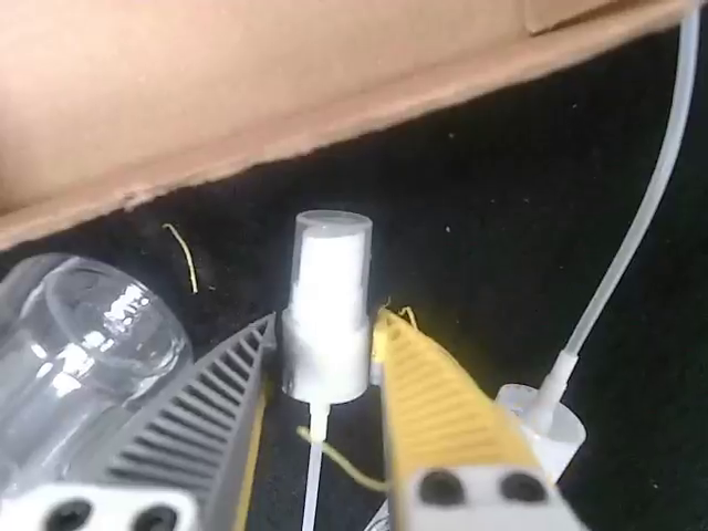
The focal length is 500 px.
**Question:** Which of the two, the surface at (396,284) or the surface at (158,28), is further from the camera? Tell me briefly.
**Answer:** The surface at (396,284) is more distant.

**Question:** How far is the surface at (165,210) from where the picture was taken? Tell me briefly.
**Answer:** The surface at (165,210) sits about 130 millimeters away.

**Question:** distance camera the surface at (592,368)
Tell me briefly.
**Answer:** 141 millimeters, roughly.

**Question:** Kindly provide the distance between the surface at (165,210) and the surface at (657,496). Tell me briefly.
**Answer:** I'd say 166 millimeters.

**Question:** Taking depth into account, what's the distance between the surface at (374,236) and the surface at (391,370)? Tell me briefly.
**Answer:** It comes to 36 millimeters.

